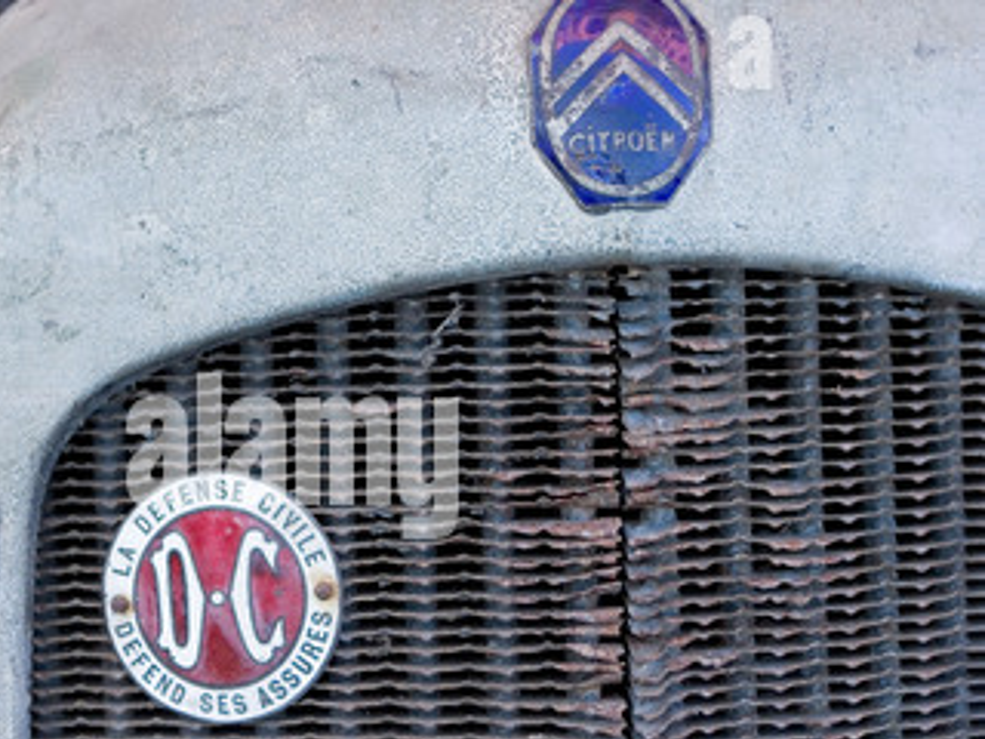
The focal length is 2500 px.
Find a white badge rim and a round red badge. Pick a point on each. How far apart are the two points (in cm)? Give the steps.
White badge rim: pixel (250, 506), depth ≈ 74.9 cm
Round red badge: pixel (223, 598), depth ≈ 74.5 cm
Offset in the image plane ≈ 2.9 cm
Depth offset = 74.9 - 74.5 = 0.4 cm
Total distance = √(offset in the image plane² + depth offset²) = √(2.9² + 0.4²) = 2.9 cm
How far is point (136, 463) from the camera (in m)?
0.759
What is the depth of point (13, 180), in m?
0.753
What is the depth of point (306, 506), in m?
0.752
